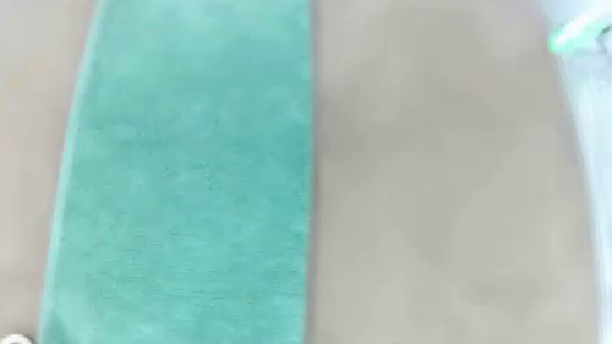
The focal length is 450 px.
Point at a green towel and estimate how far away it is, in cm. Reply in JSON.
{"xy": [189, 170], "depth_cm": 29.6}
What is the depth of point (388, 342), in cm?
29.0
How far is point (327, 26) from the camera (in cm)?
33.7
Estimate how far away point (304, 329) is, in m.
0.283
